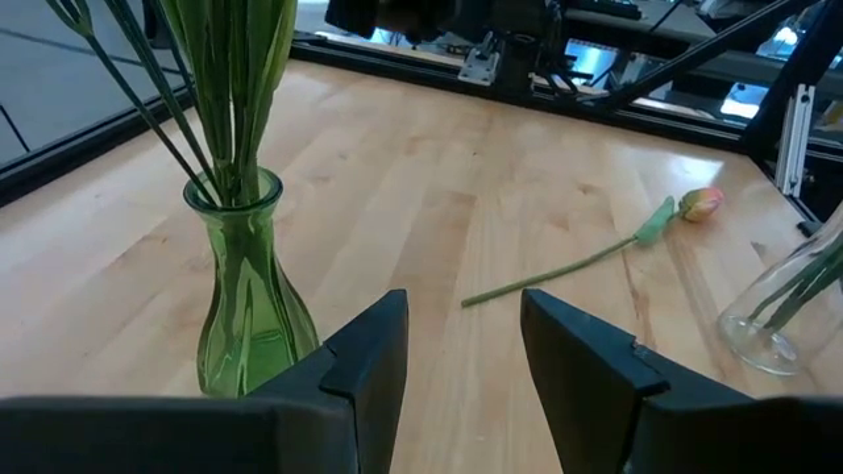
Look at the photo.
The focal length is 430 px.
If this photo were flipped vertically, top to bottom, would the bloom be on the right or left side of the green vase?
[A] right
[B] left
[A] right
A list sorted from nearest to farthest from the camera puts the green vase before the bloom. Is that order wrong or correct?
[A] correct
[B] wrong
[A] correct
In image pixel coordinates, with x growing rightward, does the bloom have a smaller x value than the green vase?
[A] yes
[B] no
[B] no
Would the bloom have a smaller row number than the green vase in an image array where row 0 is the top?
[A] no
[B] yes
[B] yes
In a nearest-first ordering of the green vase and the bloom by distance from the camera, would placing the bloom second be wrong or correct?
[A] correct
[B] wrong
[A] correct
